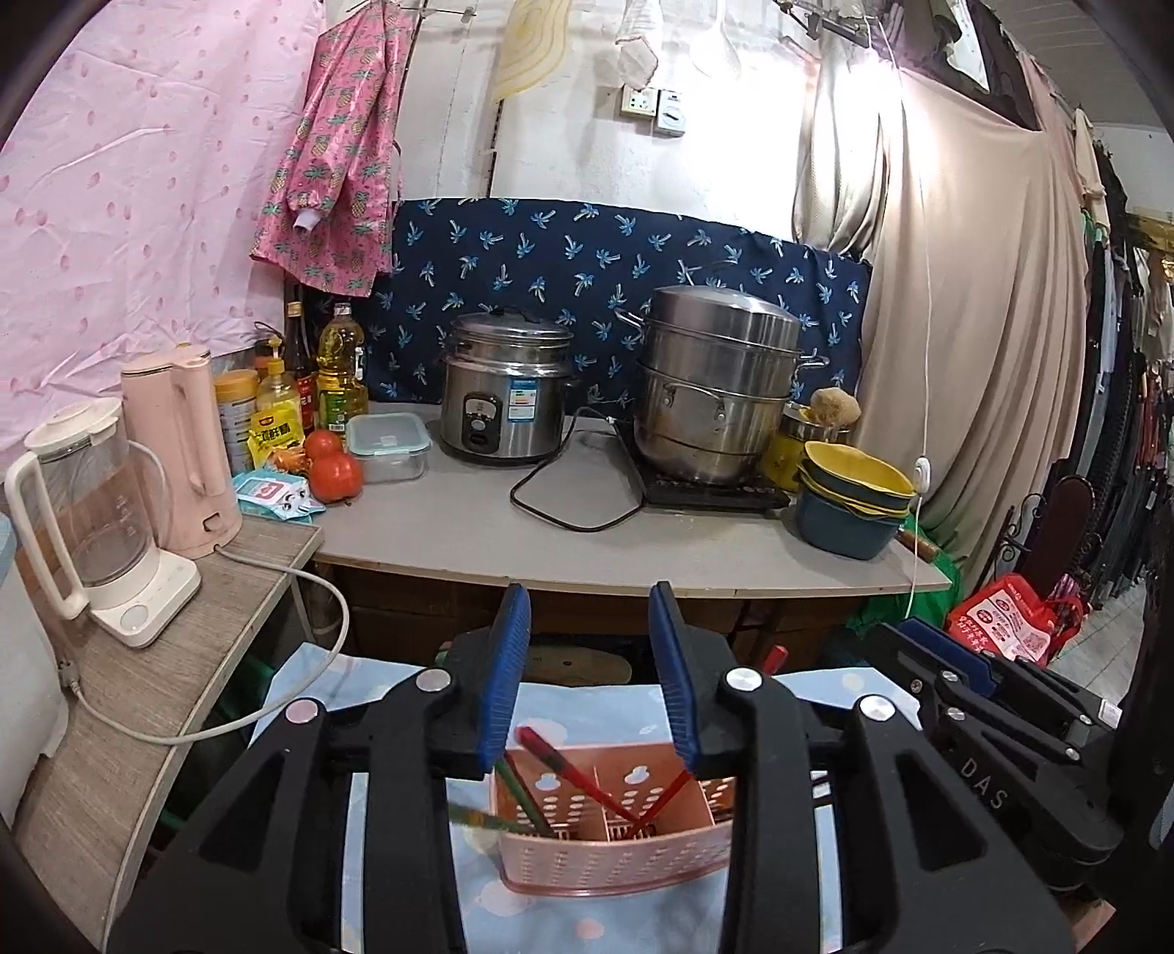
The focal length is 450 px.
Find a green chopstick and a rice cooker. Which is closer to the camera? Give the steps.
Green chopstick: at (519, 793), depth ≈ 21.2 cm
Rice cooker: at (507, 369), depth ≈ 74.9 cm
Depths: 21.2 < 74.9
Closer to the camera: green chopstick
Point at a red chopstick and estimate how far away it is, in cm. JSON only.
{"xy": [527, 737], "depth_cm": 16.5}
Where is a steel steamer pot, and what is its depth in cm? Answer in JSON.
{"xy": [719, 362], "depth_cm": 67.4}
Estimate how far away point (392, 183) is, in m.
0.763
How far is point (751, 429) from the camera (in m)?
0.732
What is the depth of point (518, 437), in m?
0.803
